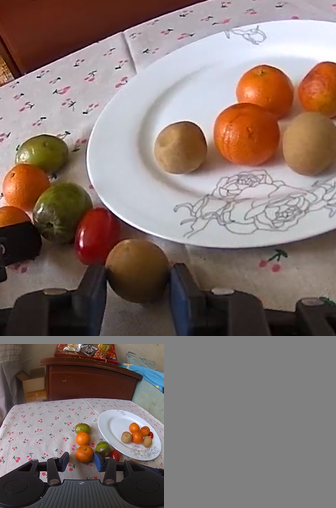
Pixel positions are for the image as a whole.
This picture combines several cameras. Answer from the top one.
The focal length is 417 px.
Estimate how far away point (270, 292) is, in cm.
15.2
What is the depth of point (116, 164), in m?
0.231
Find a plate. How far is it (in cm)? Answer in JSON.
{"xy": [141, 113], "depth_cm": 26.7}
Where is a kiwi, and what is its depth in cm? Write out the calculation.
Pixel: (137, 270)
Edges: (132, 302), (140, 238)
Span in the image = sqrt((140 - 132)^2 + (302 - 238)^2) = 64 px
Actual span: about 2.2 cm
Distance from the camera = focal length * actual span / span in the image = 417 * 2.2 / 64 = 14.3 cm
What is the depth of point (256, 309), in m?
0.087
